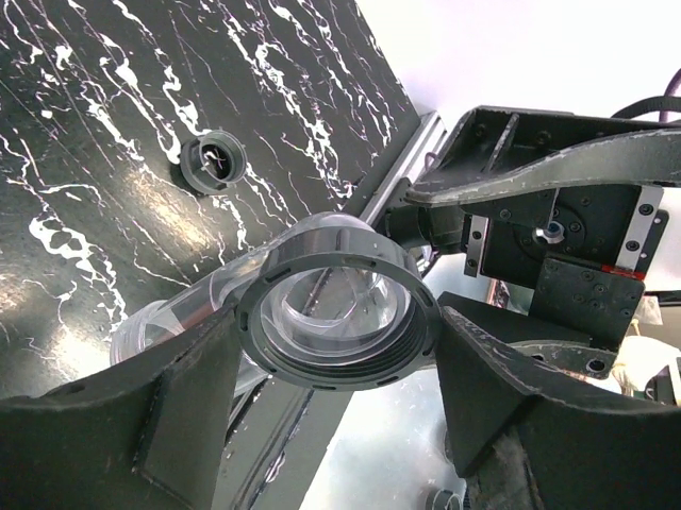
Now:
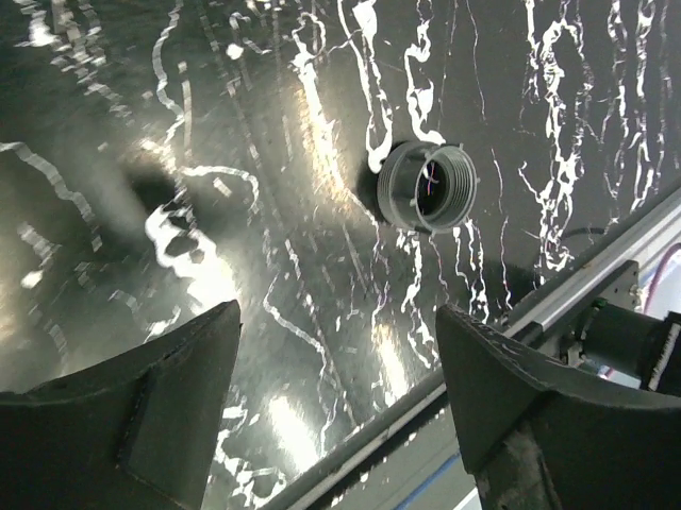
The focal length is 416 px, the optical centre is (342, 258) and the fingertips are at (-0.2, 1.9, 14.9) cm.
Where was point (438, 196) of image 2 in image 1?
[228, 167]
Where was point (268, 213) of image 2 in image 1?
[113, 205]
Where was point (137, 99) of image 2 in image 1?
out of view
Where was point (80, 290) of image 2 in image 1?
out of view
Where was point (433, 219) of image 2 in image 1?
[228, 179]
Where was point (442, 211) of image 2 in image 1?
[232, 173]
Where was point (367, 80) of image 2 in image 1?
[144, 109]
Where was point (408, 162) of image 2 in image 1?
[192, 150]
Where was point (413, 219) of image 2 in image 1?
[211, 181]
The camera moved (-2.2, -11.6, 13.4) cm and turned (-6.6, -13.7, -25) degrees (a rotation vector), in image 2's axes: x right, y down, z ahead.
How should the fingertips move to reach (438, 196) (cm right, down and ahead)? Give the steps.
Match in image 1: (228, 167)
Lens distortion: small
Without the rotation = (228, 167) rotated by (6.6, 13.7, 25) degrees = (385, 100)
Shift in y = 100 − 196 = -96 px
Pixels from centre = 100 − 258 = -158 px
Depth = (focal length × move down − pixels from centre × move ahead) / shift = (416 × (-11.6) − (-158) × 13.4) / (-96) = (-4825.6 − (-2117.2)) / (-96) = -2708.4 / (-96) = 28.2 cm
Right of the camera = (x − centre x) × depth / focal length = (438 − 342) × 28.2 / 416 = 6.5 cm
Down from the camera = (y − centre y) × depth / focal length = (196 − 258) × 28.2 / 416 = -4.2 cm
From the fingertips = (right, down, depth) − fingertips = (6.5, -4.2, 28.2) − (-0.2, 1.9, 14.9) = (6.7, -6.1, 13.3) cm
Between the fingers? no
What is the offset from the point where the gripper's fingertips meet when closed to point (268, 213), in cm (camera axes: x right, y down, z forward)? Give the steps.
Match in image 1: (113, 205)
Lens distortion: small
Without the rotation = (113, 205) rotated by (6.6, 13.7, 25) degrees = (272, 96)
Shift in y = 96 − 213 = -117 px
Pixels from centre = 96 − 258 = -162 px
Depth = (focal length × move down − pixels from centre × move ahead) / shift = (416 × (-11.6) − (-162) × 13.4) / (-117) = (-4825.6 − (-2170.8)) / (-117) = -2654.8 / (-117) = 22.7 cm
Right of the camera = (x − centre x) × depth / focal length = (268 − 342) × 22.7 / 416 = -4.0 cm
Down from the camera = (y − centre y) × depth / focal length = (213 − 258) × 22.7 / 416 = -2.5 cm
From the fingertips = (right, down, depth) − fingertips = (-4.0, -2.5, 22.7) − (-0.2, 1.9, 14.9) = (-3.8, -4.4, 7.8) cm
Between the fingers? no
